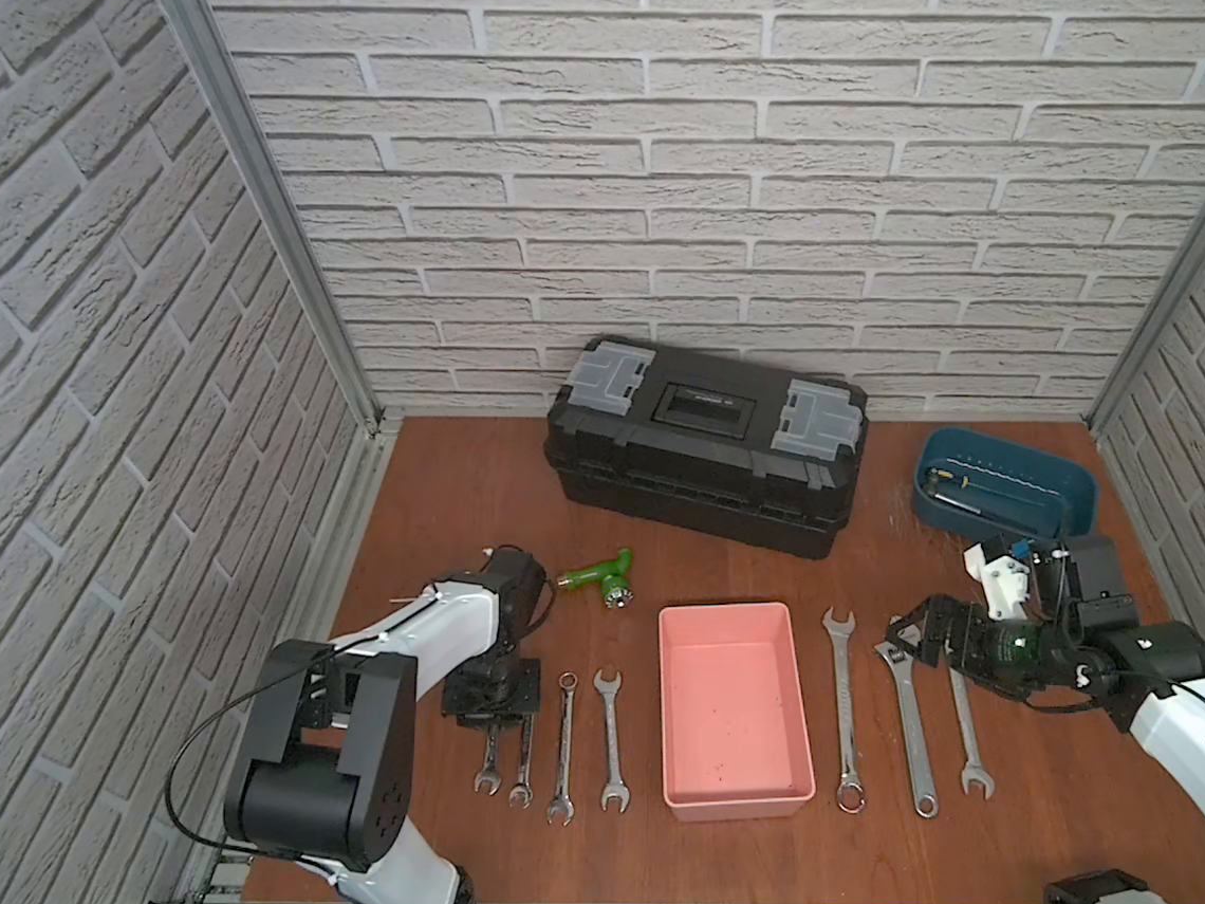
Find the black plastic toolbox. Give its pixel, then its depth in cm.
(642, 432), 97.2 cm
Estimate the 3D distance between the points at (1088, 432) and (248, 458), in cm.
123.3
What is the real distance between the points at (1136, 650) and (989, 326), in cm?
70.1
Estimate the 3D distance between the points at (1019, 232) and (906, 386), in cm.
28.8
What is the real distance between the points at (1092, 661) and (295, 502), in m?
0.981
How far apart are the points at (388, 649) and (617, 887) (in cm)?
43.6
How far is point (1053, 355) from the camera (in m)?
1.182
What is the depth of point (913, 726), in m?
0.903
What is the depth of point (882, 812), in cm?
84.8
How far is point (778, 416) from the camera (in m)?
0.985
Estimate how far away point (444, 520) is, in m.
1.102
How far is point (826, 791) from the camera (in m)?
0.865
